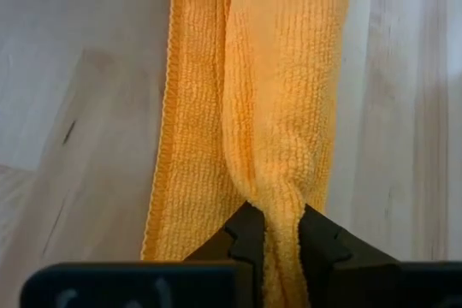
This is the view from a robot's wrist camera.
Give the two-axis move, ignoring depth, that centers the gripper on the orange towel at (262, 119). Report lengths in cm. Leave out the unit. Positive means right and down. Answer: (-0.5, -3.5)
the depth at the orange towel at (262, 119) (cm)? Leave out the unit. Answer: 9.2
